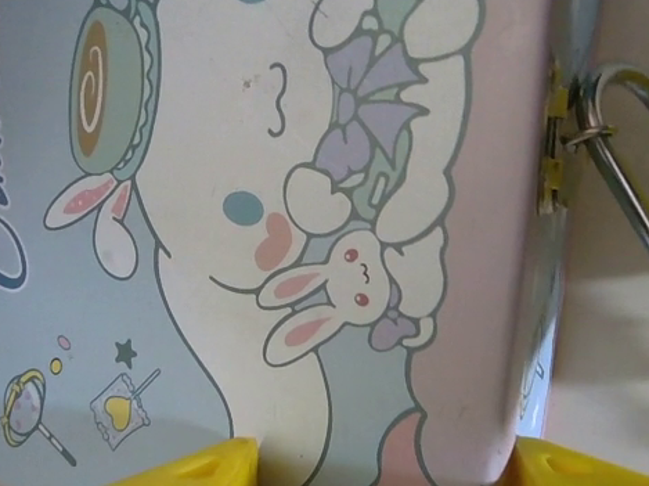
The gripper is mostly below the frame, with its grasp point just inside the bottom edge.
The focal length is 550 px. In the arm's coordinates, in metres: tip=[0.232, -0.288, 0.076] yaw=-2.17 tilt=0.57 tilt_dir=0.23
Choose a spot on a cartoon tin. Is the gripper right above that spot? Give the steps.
Cartoon tin: pixel (237, 212)
Where the gripper would land: (384, 469)
Offset right in the image ~ -0.020 m
Offset up in the image ~ 0.045 m
Image right, in the arm's axes = (cos(yaw), sin(yaw)) = (cos(-2.17), sin(-2.17)) = (-0.564, -0.826)
Image up, in the arm's axes = (-sin(yaw), cos(yaw)) = (0.826, -0.564)
Move = offset right * image right + offset up * image up = -0.020 * (-0.564, -0.826) + 0.045 * (0.826, -0.564) = (0.048, -0.009) m
Goal = tip + move = (0.232, -0.288) + (0.048, -0.009) = (0.280, -0.297) m
Length of the move = sqrt(0.048**2 + (-0.009)**2) = 0.049 m
Lined up (within 0.02 m)? 0.049 >= 0.02, so no
